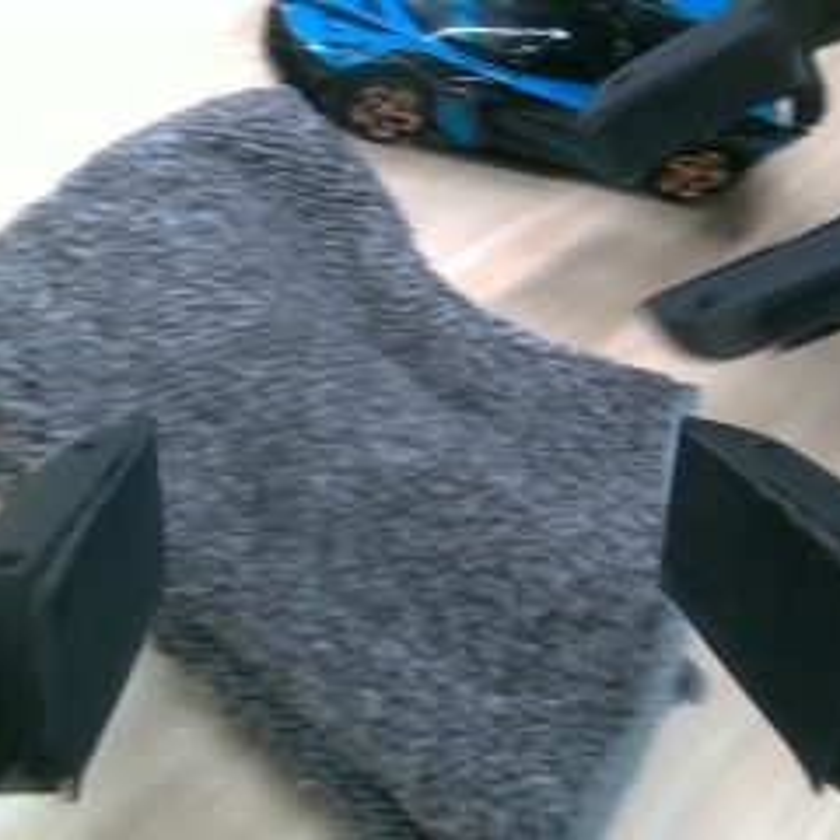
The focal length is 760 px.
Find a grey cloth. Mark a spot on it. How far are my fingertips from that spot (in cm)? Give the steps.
Where the fingertips would meet: pixel (404, 470), depth ≈ 11.4 cm
Grey cloth: pixel (418, 614), depth ≈ 13.3 cm
Ahead = object depth − fingertip depth = 13.3 − 11.4 = 1.9 cm
Right of the fingertips ≈ 0.4 cm
Down from the fingertips ≈ 2.7 cm
Straight-line distance = √(ahead² + right² + down²) = √(1.9² + 0.4² + 2.7²) = 3.3 cm
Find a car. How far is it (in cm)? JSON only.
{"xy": [456, 75], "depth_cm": 19.0}
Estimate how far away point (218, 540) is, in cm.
11.7
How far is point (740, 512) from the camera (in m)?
0.08
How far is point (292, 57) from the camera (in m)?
0.20
